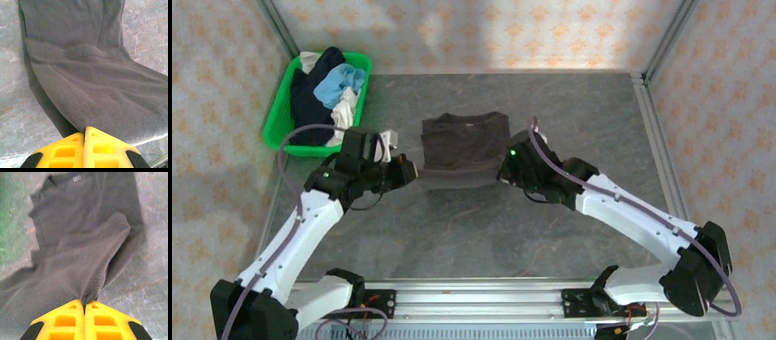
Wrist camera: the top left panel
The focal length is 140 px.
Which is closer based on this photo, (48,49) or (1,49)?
(1,49)

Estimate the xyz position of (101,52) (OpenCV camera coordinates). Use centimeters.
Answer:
(4.2, -7.6, 33.3)

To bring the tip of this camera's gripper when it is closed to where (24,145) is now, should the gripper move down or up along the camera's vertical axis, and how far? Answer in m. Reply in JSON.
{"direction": "down", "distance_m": 0.070}

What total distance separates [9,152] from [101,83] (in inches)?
7.86

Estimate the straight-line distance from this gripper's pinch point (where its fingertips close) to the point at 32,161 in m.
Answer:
0.04

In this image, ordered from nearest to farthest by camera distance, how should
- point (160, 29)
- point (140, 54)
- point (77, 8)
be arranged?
point (77, 8), point (140, 54), point (160, 29)

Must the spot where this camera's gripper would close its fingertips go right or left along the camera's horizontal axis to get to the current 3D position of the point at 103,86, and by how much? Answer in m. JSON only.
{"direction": "right", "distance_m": 0.038}

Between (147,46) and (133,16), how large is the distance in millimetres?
110

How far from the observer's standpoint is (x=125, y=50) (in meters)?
0.39

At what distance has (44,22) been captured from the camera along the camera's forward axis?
257mm

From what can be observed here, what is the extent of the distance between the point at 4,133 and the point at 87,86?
15.7cm

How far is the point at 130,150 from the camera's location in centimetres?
6.3

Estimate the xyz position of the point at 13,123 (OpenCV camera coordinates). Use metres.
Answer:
(-0.116, 0.065, 0.222)

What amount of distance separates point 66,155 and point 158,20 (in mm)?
605

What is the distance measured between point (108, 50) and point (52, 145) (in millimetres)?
313

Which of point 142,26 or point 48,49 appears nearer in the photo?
point 48,49

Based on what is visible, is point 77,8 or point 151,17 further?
point 151,17

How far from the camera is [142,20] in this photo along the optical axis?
1.498 ft

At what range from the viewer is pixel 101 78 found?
0.29m

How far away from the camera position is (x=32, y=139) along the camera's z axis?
0.24 meters

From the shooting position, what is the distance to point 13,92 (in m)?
0.22

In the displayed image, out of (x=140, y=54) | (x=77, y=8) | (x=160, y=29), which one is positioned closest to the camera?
(x=77, y=8)

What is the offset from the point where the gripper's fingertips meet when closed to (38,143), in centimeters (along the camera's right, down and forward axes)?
(-8.2, 7.0, 15.0)

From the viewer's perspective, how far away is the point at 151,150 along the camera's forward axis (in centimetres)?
45.4

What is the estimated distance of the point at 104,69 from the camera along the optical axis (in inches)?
12.04

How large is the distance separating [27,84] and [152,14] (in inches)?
19.87

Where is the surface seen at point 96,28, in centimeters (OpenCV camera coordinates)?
(3.1, -13.3, 33.2)
